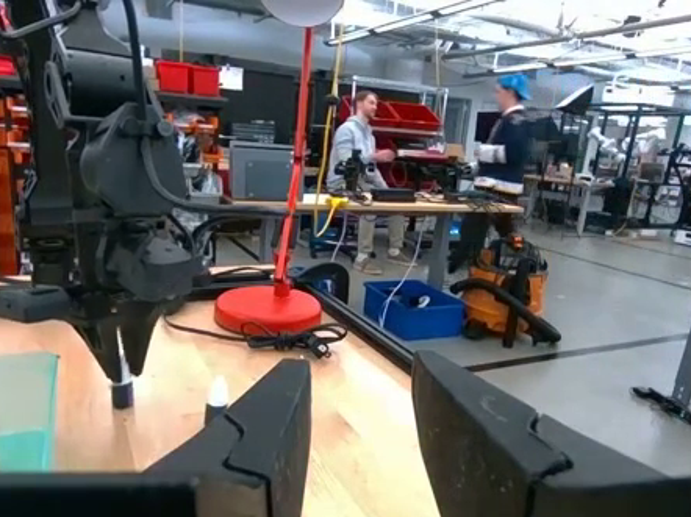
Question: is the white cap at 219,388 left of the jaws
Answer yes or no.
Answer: Yes

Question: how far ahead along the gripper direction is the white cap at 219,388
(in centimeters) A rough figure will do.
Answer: 28cm

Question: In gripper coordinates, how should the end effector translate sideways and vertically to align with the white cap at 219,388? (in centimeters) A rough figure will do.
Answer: 9cm left, 18cm down

